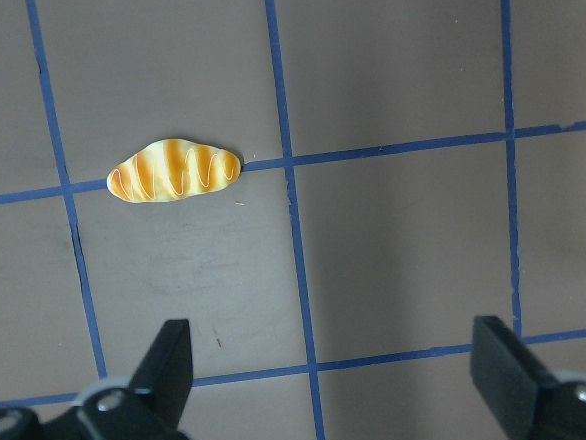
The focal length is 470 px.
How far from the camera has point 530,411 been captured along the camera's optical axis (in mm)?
108

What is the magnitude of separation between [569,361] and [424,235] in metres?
0.234

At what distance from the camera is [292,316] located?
0.531 m

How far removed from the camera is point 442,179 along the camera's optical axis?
1.657ft

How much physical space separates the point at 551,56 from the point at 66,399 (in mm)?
656

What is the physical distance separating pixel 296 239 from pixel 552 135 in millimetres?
298

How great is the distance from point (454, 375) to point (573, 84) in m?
0.347

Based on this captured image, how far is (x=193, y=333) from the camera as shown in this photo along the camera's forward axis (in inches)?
20.98

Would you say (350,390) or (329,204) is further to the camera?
(350,390)

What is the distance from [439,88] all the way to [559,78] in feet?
0.419

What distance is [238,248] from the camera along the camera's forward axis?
516 mm

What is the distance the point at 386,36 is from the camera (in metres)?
0.478

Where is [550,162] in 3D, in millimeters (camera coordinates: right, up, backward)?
(279, 62, -503)

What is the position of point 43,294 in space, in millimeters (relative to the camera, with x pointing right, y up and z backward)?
(-277, -83, -523)

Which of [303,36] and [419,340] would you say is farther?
[419,340]

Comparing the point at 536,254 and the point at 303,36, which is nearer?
the point at 303,36

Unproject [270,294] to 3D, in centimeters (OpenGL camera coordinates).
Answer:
(-2.5, -8.3, -52.6)

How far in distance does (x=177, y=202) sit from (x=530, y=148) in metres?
0.385

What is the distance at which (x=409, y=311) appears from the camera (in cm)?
53.1

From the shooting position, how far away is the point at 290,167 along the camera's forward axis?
0.501 meters

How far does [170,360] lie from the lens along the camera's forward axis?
121mm
